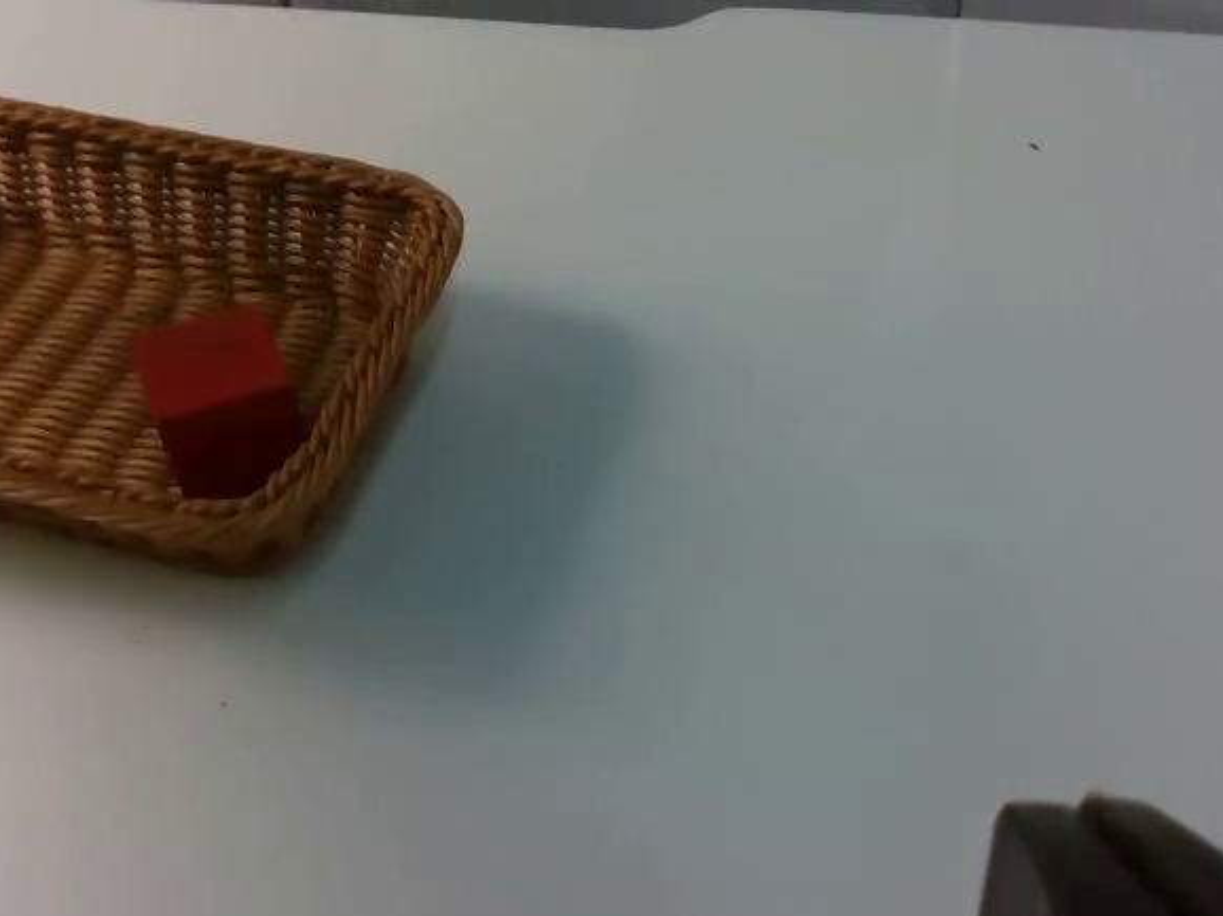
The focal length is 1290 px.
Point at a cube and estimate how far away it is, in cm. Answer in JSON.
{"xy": [218, 390], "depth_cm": 47.9}
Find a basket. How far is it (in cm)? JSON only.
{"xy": [411, 254], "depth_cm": 52.4}
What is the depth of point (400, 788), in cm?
43.1
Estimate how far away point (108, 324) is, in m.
0.567
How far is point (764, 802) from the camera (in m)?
0.424
